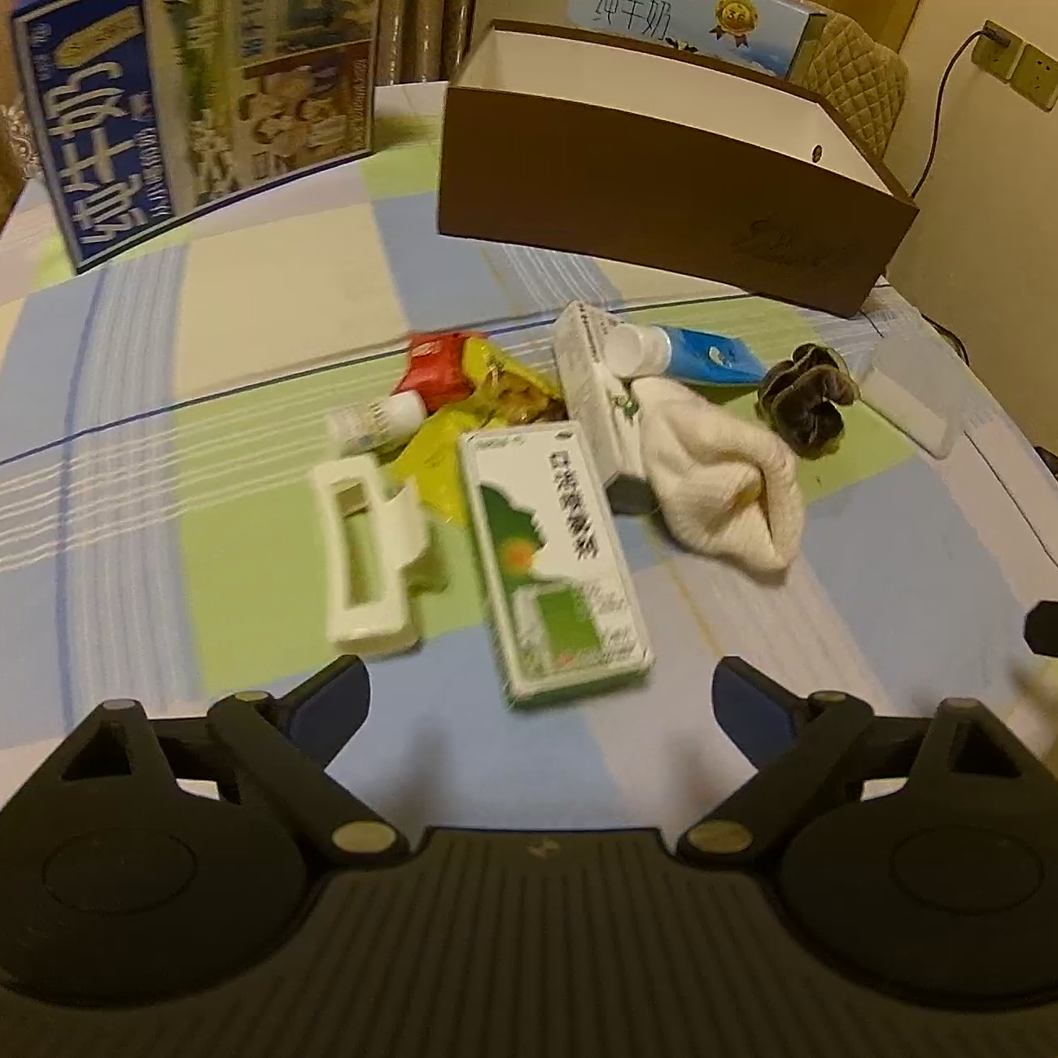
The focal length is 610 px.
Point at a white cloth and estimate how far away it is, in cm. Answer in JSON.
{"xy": [723, 479], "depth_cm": 25.7}
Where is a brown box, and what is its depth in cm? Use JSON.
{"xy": [596, 145], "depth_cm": 33.7}
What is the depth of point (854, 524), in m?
0.321
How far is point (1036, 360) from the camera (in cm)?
69.3
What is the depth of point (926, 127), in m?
0.721
